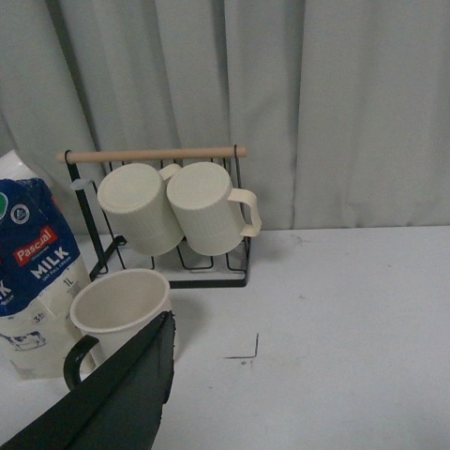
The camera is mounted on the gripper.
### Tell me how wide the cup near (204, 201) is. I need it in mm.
It measures about 89 millimetres.

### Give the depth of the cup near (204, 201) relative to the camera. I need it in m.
Estimated at 0.420 metres.

